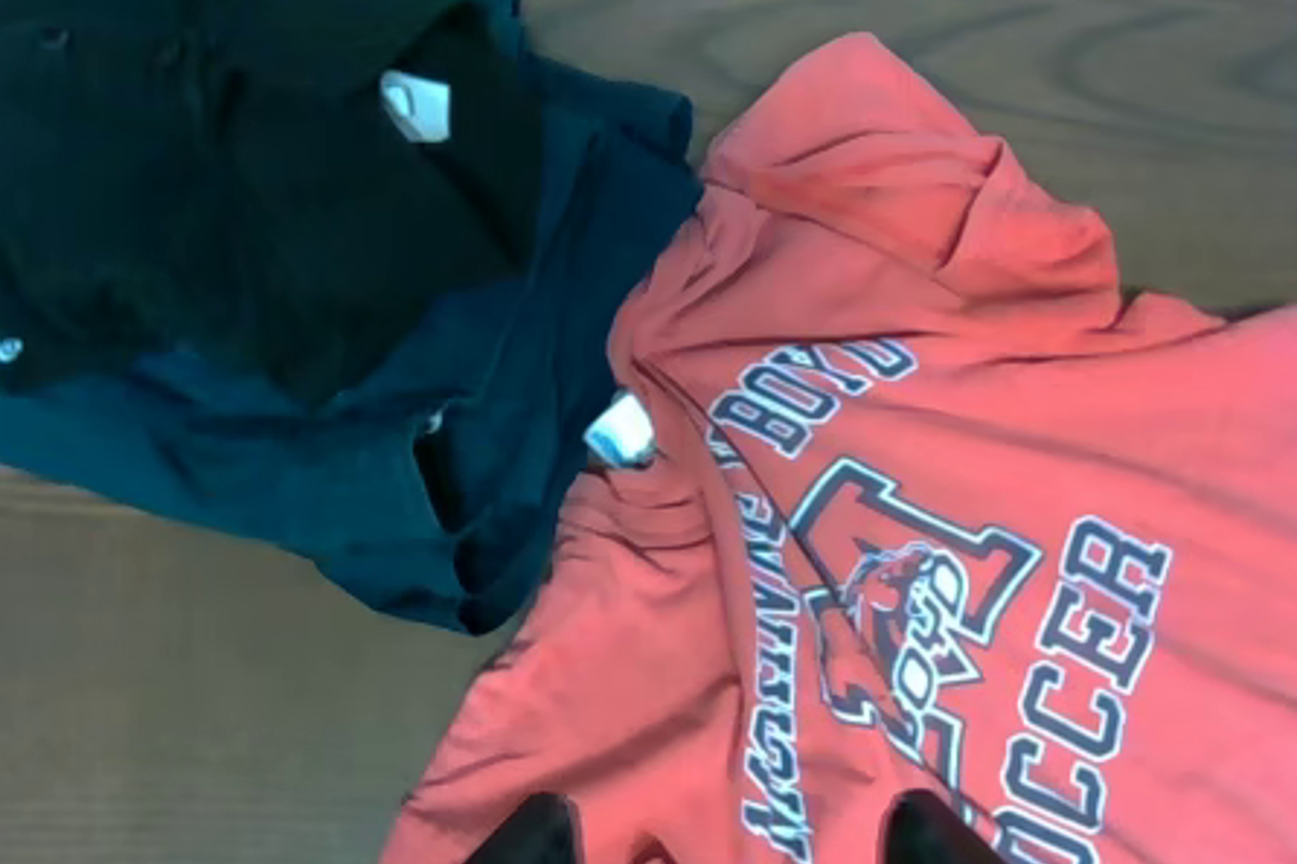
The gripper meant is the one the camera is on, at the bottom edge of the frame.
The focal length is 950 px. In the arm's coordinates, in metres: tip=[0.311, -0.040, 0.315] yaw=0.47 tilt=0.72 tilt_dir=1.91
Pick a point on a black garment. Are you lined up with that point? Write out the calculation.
Black garment: at (193, 202)
Spot straight below the gripper: (645, 772)
Gap right in the image ≈ -0.163 m
Gap up in the image ≈ 0.187 m
Image right, in the arm's axes = (cos(yaw), sin(yaw)) = (cos(0.47), sin(0.47)) = (0.892, 0.453)
Image up, in the arm's axes = (-sin(yaw), cos(yaw)) = (-0.453, 0.892)
Move = gap right × image right + gap up × image up = -0.163 × (0.892, 0.453) + 0.187 × (-0.453, 0.892) = (-0.230, 0.093) m
Goal = tip + move = (0.311, -0.040) + (-0.230, 0.093) = (0.081, 0.053) m
Length of the move = √((-0.230)² + 0.093²) = 0.248 m
Lined up (within 0.02 m)? 0.248 ≥ 0.02, so no
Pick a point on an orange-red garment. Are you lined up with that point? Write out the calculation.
Orange-red garment: at (1155, 574)
Spot straight below the gripper: (645, 772)
Gap right in the image ≈ 0.238 m
Gap up in the image ≈ 0.091 m
Image right, in the arm's axes = (cos(yaw), sin(yaw)) = (cos(0.47), sin(0.47)) = (0.892, 0.453)
Image up, in the arm's axes = (-sin(yaw), cos(yaw)) = (-0.453, 0.892)
Move = gap right × image right + gap up × image up = 0.238 × (0.892, 0.453) + 0.091 × (-0.453, 0.892) = (0.171, 0.189) m
Goal = tip + move = (0.311, -0.040) + (0.171, 0.189) = (0.482, 0.149) m
Length of the move = √(0.171² + 0.189²) = 0.255 m
Lined up (within 0.02 m)? 0.255 ≥ 0.02, so no
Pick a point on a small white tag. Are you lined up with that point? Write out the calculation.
Small white tag: at (414, 94)
Spot straight below the gripper: (645, 772)
Gap right in the image ≈ -0.099 m
Gap up in the image ≈ 0.252 m
Image right, in the arm's axes = (cos(yaw), sin(yaw)) = (cos(0.47), sin(0.47)) = (0.892, 0.453)
Image up, in the arm's axes = (-sin(yaw), cos(yaw)) = (-0.453, 0.892)
Move = gap right × image right + gap up × image up = -0.099 × (0.892, 0.453) + 0.252 × (-0.453, 0.892) = (-0.202, 0.180) m
Goal = tip + move = (0.311, -0.040) + (-0.202, 0.180) = (0.109, 0.140) m
Length of the move = √((-0.202)² + 0.180²) = 0.271 m
Lined up (within 0.02 m)? 0.271 ≥ 0.02, so no
